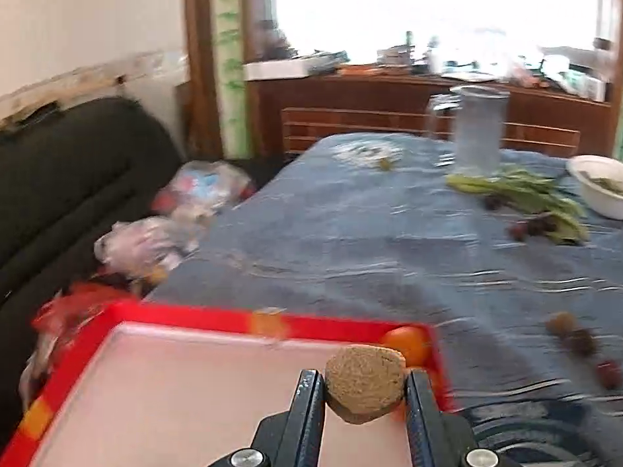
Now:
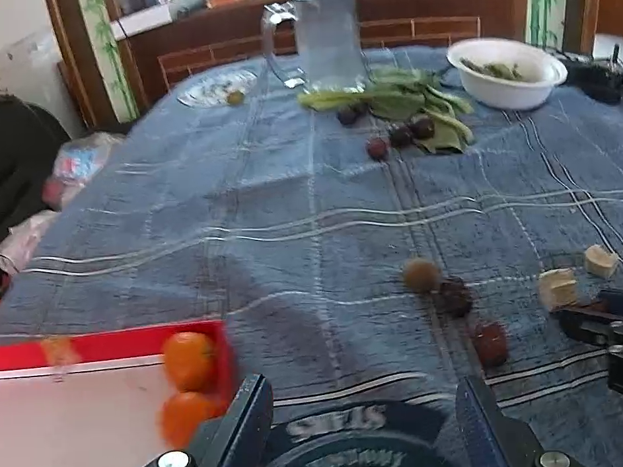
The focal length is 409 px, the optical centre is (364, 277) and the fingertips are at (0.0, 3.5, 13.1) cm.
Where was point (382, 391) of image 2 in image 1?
[544, 391]
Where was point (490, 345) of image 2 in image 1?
[612, 372]
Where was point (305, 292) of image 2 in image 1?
[480, 322]
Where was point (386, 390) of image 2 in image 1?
[547, 391]
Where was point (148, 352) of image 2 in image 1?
[363, 340]
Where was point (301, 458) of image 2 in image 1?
[486, 432]
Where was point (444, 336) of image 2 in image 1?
[576, 366]
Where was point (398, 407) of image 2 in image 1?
[555, 403]
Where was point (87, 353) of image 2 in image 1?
[298, 331]
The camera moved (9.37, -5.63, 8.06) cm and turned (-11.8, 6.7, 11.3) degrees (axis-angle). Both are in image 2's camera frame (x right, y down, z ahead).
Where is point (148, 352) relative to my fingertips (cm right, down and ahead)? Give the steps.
Match in image 1: (363, 340)
Lens distortion: too large to triangulate
Depth ≈ 22.1 cm
Right of the camera ≈ -13.1 cm
Down from the camera ≈ 4.6 cm
From the fingertips = (right, down, depth) − fingertips = (-13.1, 4.6, 22.1) − (0.0, 3.5, 13.1) = (-13.1, 1.1, 9.0) cm
Is that point where the fingertips would close? no
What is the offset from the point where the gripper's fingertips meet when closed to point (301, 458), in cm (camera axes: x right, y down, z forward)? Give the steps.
Match in image 1: (486, 432)
Lens distortion: too large to triangulate
Depth ≈ 18.8 cm
Right of the camera ≈ -3.1 cm
Down from the camera ≈ 9.0 cm
From the fingertips = (right, down, depth) − fingertips = (-3.1, 9.0, 18.8) − (0.0, 3.5, 13.1) = (-3.1, 5.5, 5.7) cm
Is that point where the fingertips would close? no
